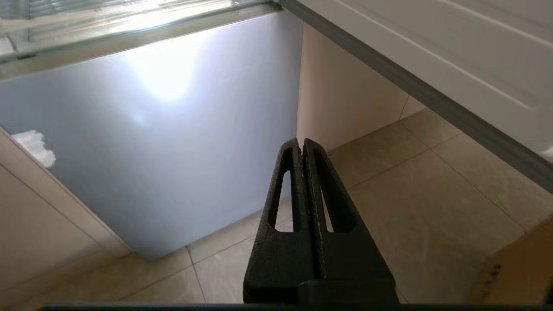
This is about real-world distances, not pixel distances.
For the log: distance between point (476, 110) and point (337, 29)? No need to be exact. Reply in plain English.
24 centimeters or so.
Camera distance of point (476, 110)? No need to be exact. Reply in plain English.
I'd estimate 30 centimeters.
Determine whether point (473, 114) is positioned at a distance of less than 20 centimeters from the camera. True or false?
false
